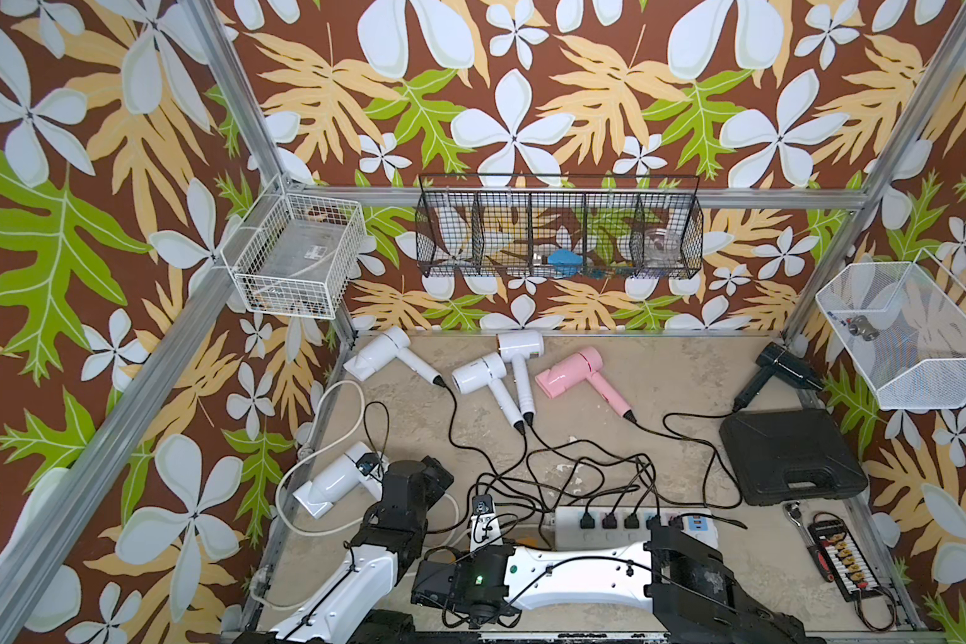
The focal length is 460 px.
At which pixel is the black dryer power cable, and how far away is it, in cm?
(732, 412), 107.2 cm
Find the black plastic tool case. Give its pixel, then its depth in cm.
(780, 456), 93.2 cm
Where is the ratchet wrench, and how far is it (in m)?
(792, 509), 0.913 m
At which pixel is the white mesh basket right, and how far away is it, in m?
(921, 340), 0.829 m
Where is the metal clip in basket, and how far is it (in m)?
(862, 326), 0.870 m
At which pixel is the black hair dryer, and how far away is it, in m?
(773, 357), 1.112 m
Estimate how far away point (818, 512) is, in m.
0.911
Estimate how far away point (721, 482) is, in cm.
96.7
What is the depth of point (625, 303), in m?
1.194
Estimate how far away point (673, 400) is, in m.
1.094
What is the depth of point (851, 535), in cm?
87.9
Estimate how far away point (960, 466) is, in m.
0.746
